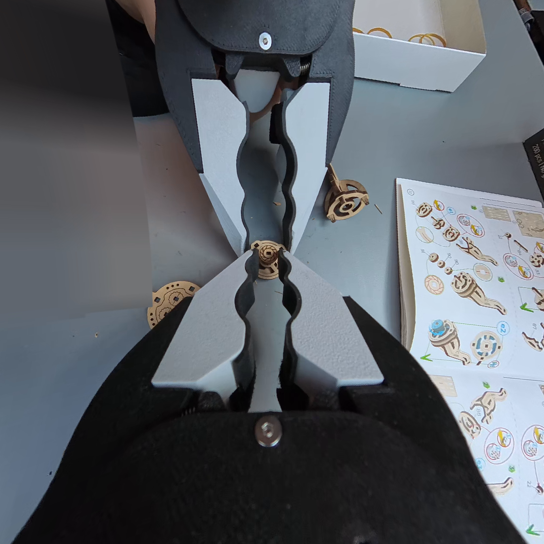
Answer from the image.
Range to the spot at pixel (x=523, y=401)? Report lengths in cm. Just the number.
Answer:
16.4
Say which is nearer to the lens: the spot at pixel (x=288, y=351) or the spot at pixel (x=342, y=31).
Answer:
spot at pixel (x=288, y=351)
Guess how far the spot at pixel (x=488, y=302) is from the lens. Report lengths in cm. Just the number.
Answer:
16.7
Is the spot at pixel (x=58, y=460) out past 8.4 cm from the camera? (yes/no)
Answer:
Yes.
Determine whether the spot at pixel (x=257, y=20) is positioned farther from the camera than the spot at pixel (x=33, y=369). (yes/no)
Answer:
No.
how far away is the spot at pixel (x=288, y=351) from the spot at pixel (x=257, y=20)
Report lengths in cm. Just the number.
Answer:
13.8
